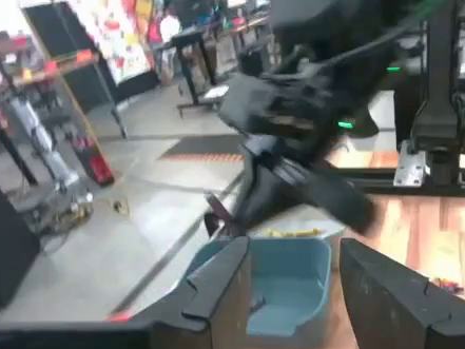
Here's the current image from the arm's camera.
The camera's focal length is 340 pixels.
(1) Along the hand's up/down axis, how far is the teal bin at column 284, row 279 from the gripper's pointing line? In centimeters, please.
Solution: 25.1 down
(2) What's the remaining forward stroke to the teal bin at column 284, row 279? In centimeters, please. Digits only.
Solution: 35.4
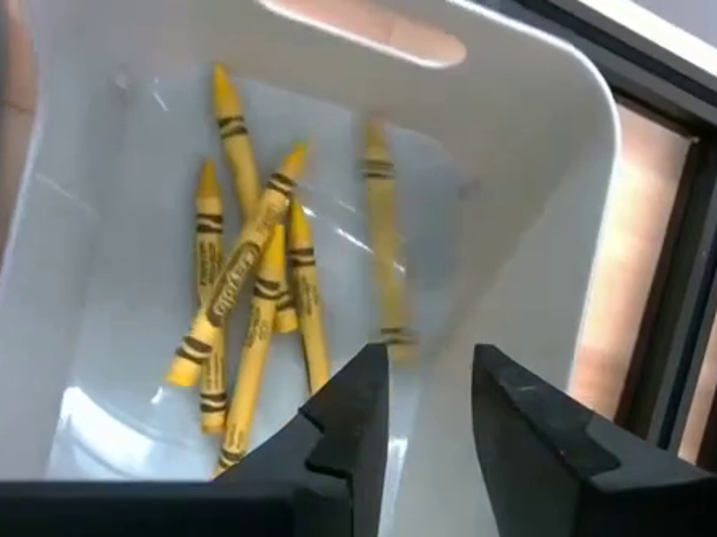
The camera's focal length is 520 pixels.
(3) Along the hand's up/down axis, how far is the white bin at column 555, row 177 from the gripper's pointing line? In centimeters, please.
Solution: 3.3 up
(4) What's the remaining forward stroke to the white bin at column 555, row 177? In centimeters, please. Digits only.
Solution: 5.2
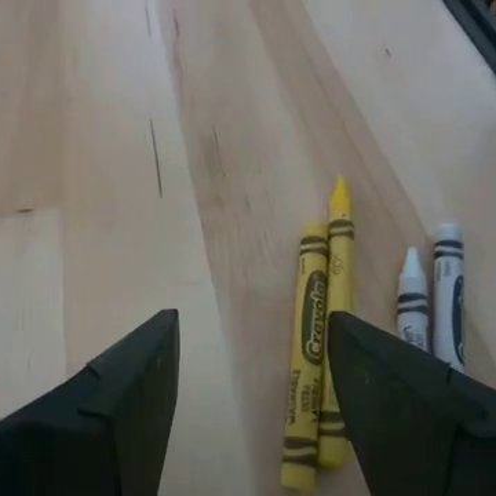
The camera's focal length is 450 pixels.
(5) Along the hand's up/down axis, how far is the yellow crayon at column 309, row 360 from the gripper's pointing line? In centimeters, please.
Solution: 1.4 down
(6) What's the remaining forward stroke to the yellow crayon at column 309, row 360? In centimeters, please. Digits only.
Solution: 0.8
